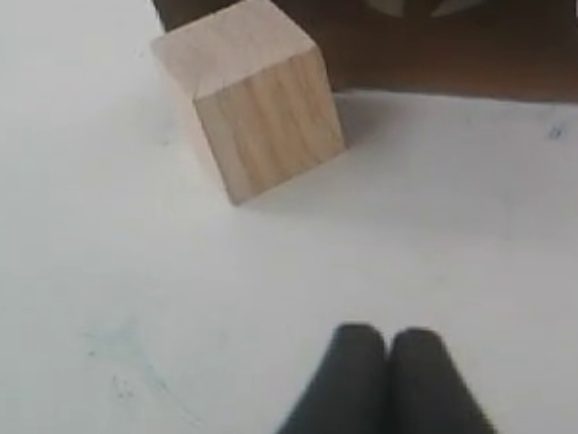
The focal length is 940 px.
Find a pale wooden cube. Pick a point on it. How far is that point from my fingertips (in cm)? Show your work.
Where the fingertips would meet: pixel (383, 400), depth ≈ 12.0 cm
Pale wooden cube: pixel (246, 68), depth ≈ 40.3 cm
Forward = object depth − fingertip depth = 40.3 − 12.0 = 28.3 cm
Right of the fingertips ≈ -5.9 cm
Down from the fingertips ≈ -6.6 cm
Straight-line distance = √(forward² + right² + down²) = √(28.3² + (-5.9)² + (-6.6)²) = 29.7 cm
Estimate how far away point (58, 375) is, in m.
0.368
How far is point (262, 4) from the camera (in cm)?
44.2
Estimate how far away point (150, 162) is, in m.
0.464
